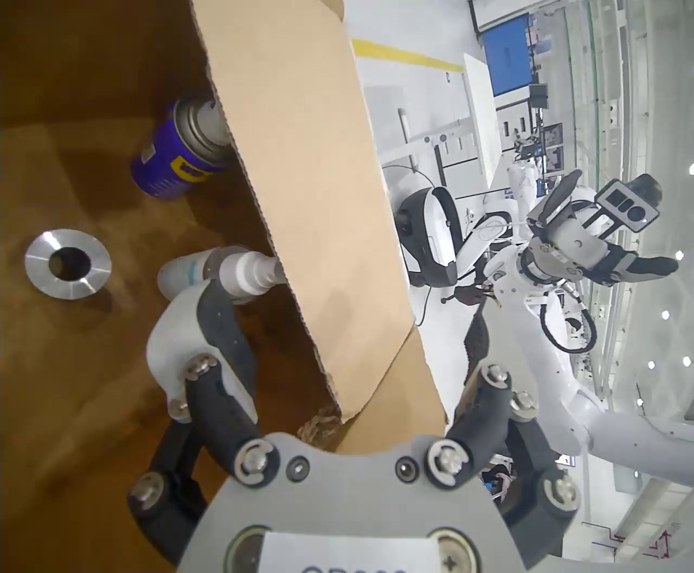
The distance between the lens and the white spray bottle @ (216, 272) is 0.154 m.
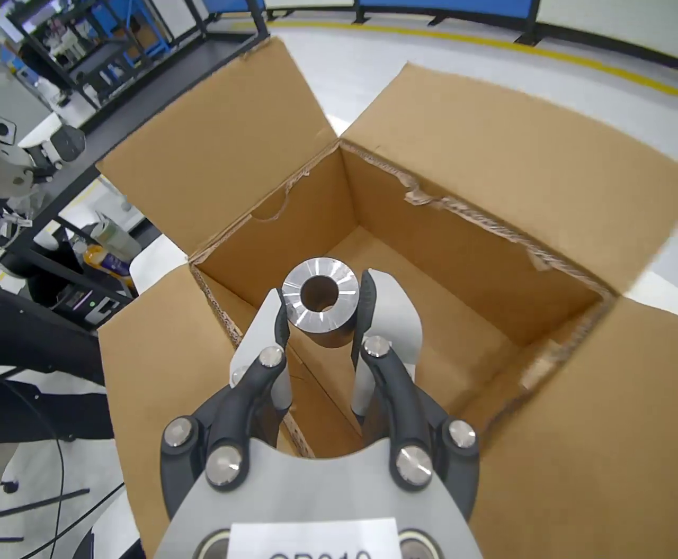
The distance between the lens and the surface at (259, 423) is 0.077 m.
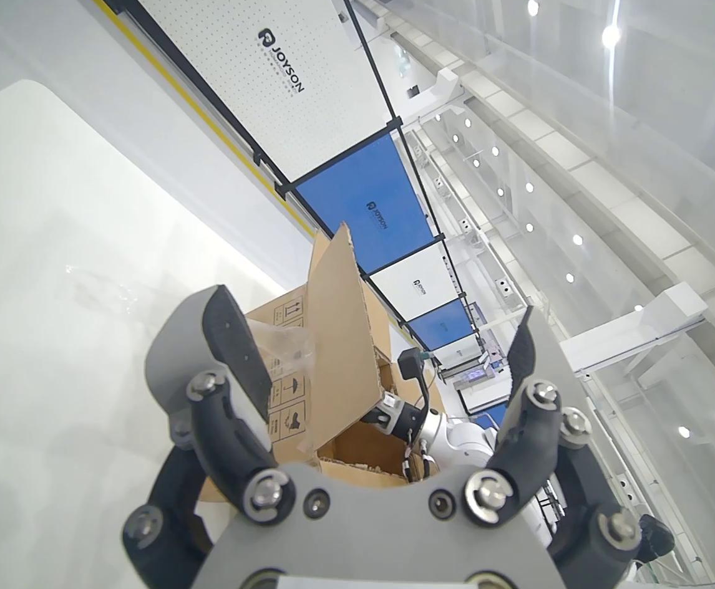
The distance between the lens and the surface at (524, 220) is 8.820 m.
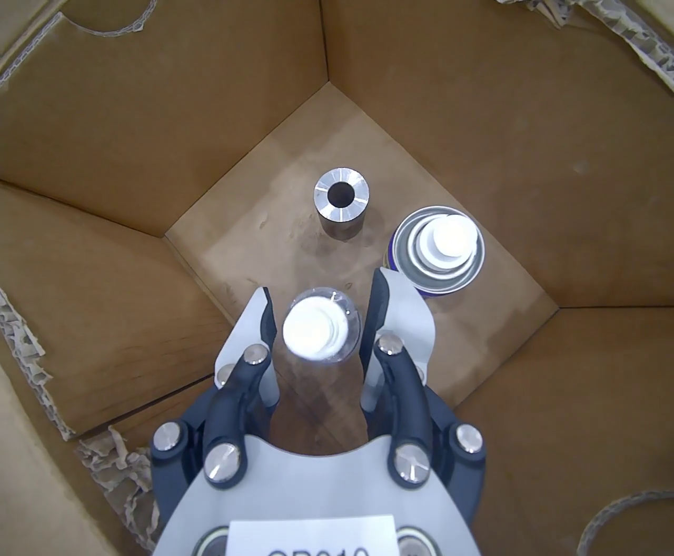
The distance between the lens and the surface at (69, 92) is 0.113 m.
